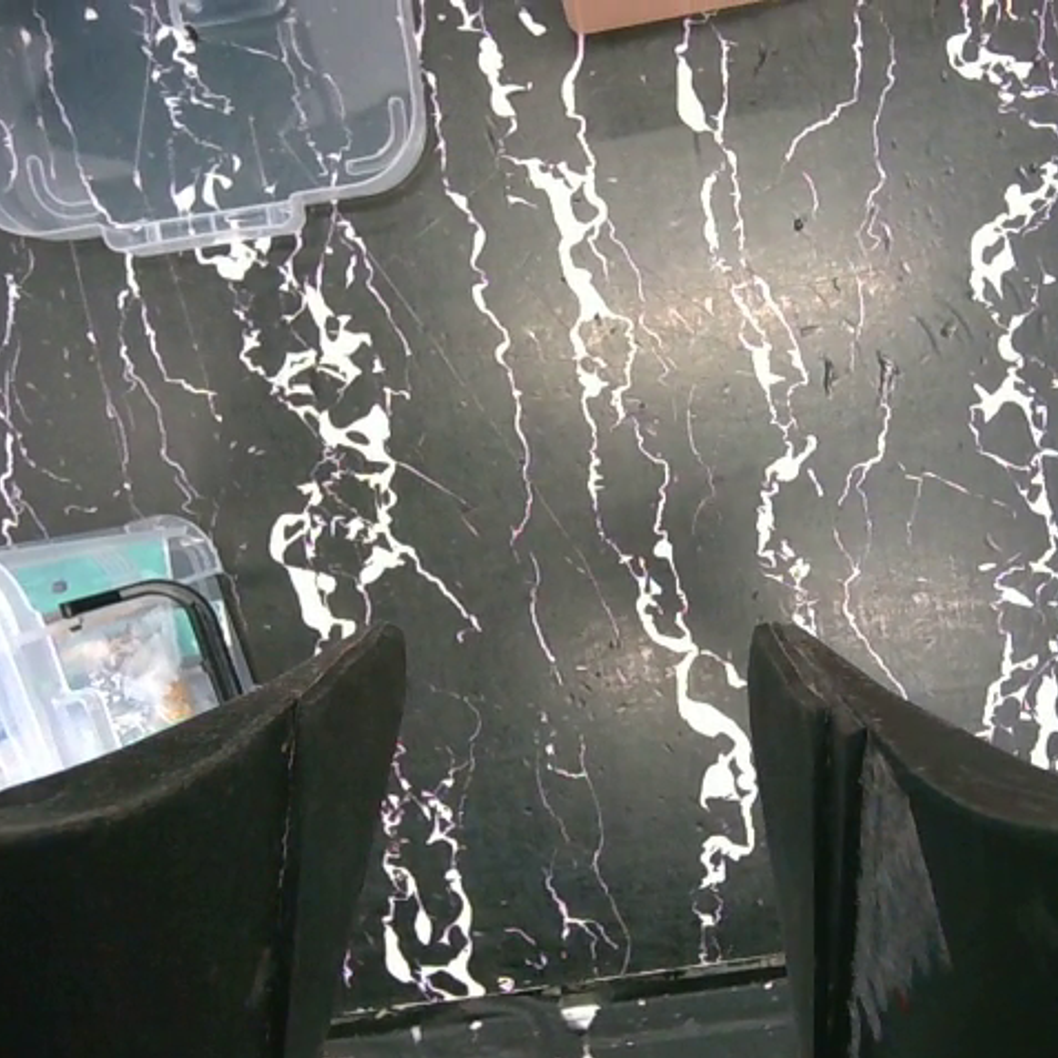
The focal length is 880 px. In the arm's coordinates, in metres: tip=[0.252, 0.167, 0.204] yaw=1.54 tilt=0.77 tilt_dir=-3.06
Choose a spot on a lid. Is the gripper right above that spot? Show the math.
Lid: pixel (156, 123)
Where the gripper would land: (640, 526)
Offset right in the picture: about -0.186 m
Offset up in the picture: about 0.151 m
Picture right, in the arm's axes = (cos(yaw), sin(yaw)) = (cos(1.54), sin(1.54)) = (0.031, 1.000)
Picture up, in the arm's axes = (-sin(yaw), cos(yaw)) = (-1.000, 0.031)
Move = offset right * picture right + offset up * picture up = -0.186 * (0.031, 1.000) + 0.151 * (-1.000, 0.031) = (-0.157, -0.181) m
Target = tip + move = (0.252, 0.167) + (-0.157, -0.181) = (0.095, -0.014) m
Distance to move = sqrt((-0.157)^2 + (-0.181)^2) = 0.240 m
Lined up (within 0.02 m)? 0.240 >= 0.02, so no
